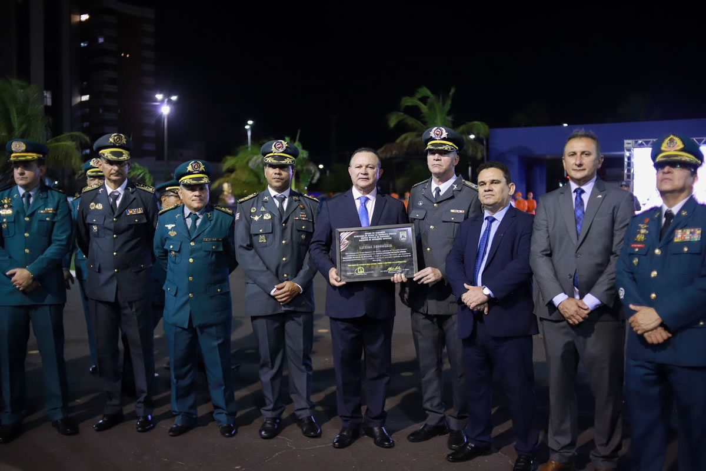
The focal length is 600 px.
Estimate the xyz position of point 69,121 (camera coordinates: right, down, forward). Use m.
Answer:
(-30.14, -12.11, 64.25)

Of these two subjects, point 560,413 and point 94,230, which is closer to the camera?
point 560,413

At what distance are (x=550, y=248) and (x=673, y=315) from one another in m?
1.03

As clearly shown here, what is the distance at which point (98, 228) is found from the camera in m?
5.65

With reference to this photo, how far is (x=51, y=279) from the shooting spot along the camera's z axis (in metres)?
5.47

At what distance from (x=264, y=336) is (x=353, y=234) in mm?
1310

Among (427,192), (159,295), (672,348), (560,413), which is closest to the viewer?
(672,348)

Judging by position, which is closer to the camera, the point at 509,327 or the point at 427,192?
the point at 509,327

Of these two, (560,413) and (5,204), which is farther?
(5,204)

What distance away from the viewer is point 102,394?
255 inches

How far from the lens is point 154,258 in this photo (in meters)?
6.14

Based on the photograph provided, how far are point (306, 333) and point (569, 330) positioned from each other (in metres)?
2.27

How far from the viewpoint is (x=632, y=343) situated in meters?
3.95

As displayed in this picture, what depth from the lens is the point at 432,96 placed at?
33.3m

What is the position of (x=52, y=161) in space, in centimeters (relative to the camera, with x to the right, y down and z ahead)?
(-1126, -278, 2259)

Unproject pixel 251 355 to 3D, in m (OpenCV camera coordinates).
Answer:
(-1.35, 1.60, 8.05)

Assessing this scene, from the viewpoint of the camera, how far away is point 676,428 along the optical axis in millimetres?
5258

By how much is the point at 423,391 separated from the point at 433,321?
0.62 meters

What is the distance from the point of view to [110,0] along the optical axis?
7194 centimetres

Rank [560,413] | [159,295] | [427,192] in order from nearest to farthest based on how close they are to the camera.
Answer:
[560,413] < [427,192] < [159,295]

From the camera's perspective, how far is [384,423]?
5172 mm

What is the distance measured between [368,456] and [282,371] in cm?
112

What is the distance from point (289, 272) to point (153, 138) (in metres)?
78.3
